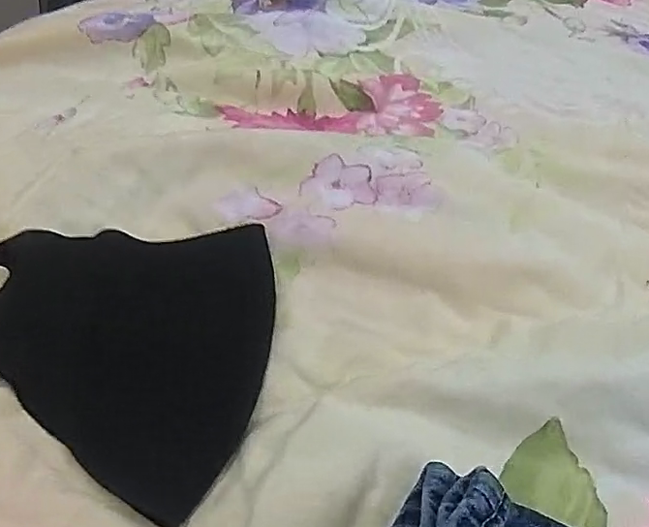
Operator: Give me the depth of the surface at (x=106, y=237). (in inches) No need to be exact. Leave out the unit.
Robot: 11
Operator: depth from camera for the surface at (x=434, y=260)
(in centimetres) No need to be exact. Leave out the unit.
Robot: 28
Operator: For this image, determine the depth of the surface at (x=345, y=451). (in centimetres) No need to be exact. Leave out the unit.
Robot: 22
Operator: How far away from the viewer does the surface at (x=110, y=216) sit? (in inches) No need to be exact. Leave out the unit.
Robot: 12
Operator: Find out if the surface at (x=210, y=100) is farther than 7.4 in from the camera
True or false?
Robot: true
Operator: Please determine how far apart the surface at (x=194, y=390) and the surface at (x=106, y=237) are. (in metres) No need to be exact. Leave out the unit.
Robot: 0.08
